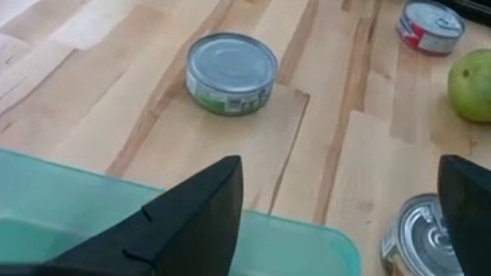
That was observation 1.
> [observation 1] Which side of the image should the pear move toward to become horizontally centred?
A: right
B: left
B
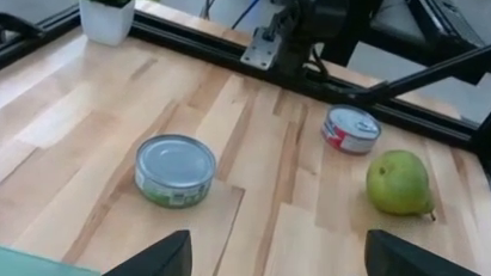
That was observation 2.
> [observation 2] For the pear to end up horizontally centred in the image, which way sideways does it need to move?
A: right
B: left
B
